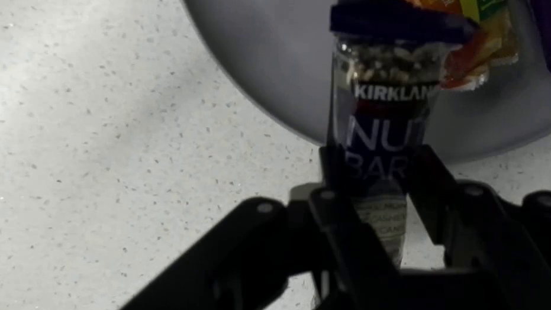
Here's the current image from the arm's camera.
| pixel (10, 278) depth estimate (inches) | 12 |
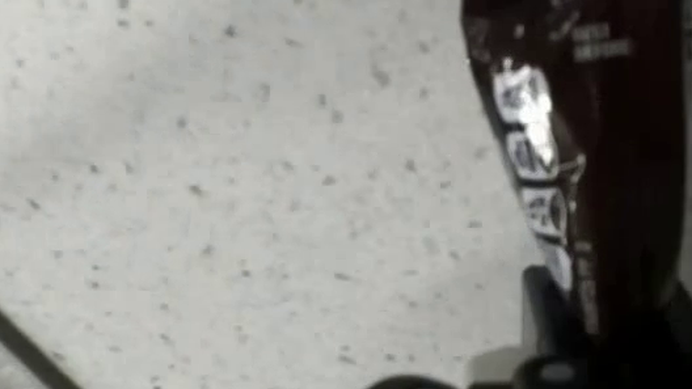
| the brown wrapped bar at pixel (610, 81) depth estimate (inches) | 5 |
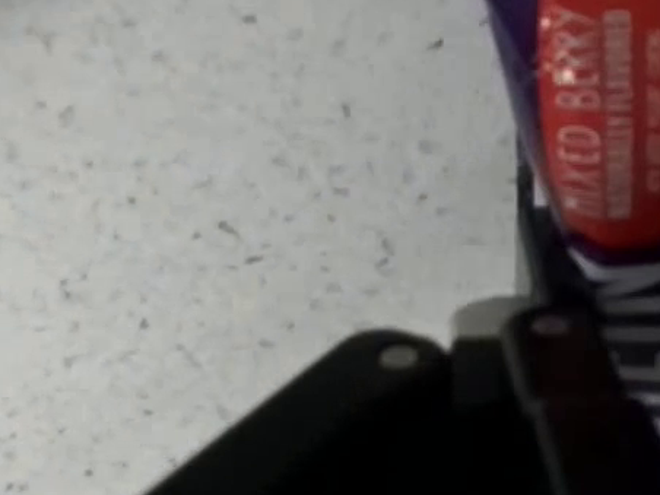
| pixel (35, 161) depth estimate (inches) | 8 |
